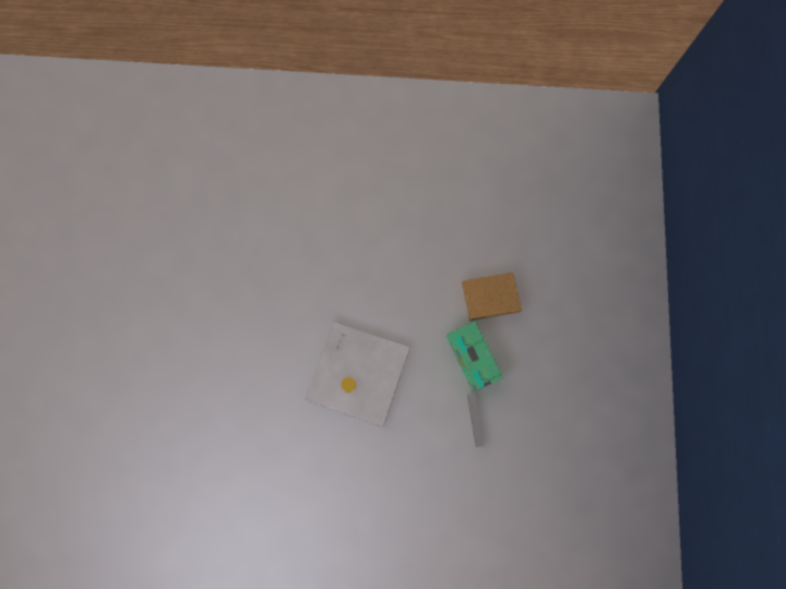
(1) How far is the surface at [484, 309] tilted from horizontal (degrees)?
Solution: 0 degrees
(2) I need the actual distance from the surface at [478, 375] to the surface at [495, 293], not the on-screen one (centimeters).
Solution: 15.8 cm
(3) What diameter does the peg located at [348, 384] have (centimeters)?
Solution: 2.6 cm
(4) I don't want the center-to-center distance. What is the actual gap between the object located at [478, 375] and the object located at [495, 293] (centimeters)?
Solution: 0.7 cm
